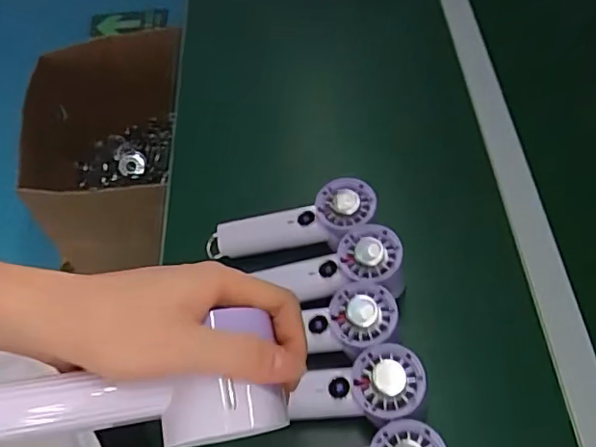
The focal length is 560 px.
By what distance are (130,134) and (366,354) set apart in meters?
1.168

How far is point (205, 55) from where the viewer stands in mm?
1656

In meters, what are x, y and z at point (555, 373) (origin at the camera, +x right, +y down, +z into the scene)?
(0.356, 0.208, 0.771)

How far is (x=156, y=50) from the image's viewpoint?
127.2cm

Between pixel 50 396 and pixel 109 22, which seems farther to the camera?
pixel 109 22

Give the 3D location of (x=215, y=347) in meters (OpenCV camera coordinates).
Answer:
(-0.038, 0.057, 0.256)

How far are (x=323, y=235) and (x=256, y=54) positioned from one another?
3.600 feet

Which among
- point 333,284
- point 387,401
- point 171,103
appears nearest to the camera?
point 387,401

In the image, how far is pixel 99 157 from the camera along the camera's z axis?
4.915 feet

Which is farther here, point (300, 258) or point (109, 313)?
point (300, 258)

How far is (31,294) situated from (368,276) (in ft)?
1.135

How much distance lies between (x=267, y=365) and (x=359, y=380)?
0.818ft

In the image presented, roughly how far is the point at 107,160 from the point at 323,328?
114.1 centimetres

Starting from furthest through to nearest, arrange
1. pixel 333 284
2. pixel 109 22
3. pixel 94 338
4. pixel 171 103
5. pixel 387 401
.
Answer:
1. pixel 109 22
2. pixel 171 103
3. pixel 333 284
4. pixel 387 401
5. pixel 94 338

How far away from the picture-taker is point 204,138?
6.274ft

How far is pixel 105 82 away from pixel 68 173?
316mm

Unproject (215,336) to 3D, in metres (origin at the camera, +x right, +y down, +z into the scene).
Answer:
(-0.038, 0.053, 0.258)

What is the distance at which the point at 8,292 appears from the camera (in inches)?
10.08

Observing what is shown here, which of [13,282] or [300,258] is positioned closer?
[13,282]

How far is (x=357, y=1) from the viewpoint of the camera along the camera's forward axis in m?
1.219

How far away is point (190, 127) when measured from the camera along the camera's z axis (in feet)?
6.259

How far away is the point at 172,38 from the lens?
1.252 metres

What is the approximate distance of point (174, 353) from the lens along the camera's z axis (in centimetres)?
25.0
